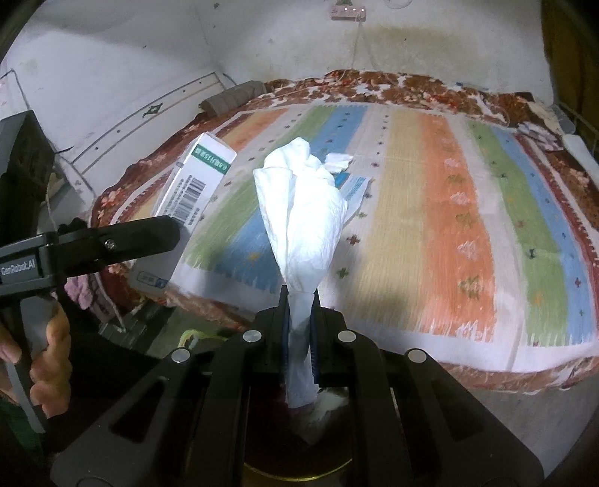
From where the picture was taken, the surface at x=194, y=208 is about 113 mm away.
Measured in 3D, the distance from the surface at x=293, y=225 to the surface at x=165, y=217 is 68 mm.
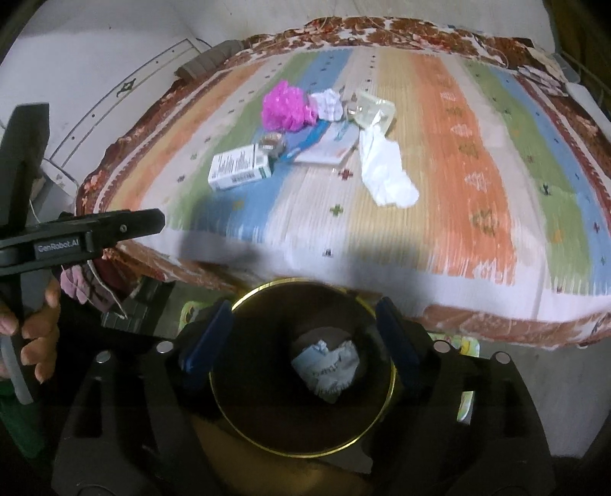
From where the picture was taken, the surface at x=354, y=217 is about 266 mm away.
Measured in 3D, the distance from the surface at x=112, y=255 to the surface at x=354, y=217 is 812 mm.
